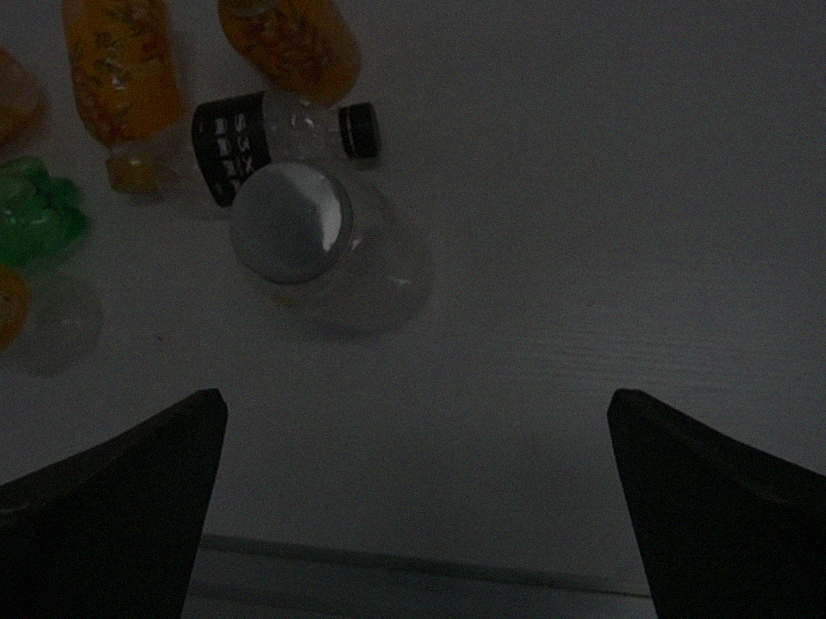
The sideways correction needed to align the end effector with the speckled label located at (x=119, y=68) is 6.8in to the left.
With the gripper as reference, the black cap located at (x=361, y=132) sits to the left.
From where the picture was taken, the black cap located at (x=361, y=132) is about 14.4in away.
